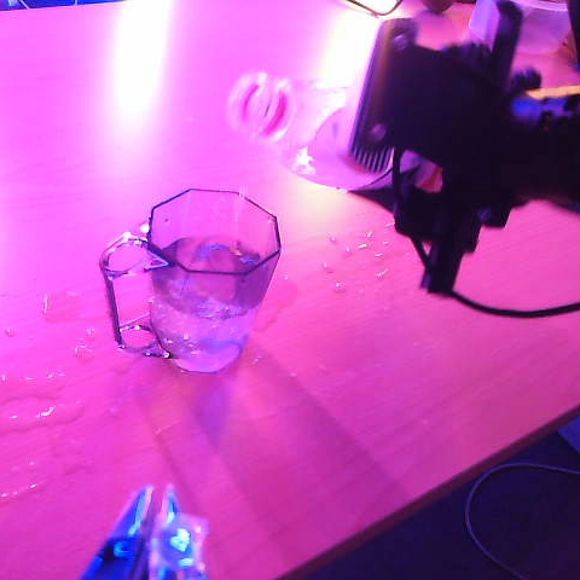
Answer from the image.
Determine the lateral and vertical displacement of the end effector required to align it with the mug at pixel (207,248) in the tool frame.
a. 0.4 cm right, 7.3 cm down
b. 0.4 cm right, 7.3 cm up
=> a.
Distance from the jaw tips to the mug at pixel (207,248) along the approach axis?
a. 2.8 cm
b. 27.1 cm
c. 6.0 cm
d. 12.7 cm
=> b.
